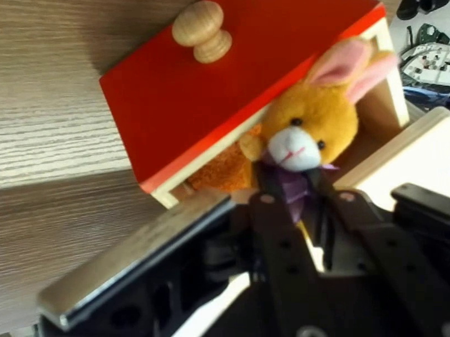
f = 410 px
Not the length, the width: how wide is the round wooden knob (cm)? Answer in JSON.
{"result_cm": 2.7}
What's the camera depth reading for the round wooden knob (cm)? Answer in JSON.
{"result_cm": 17.9}
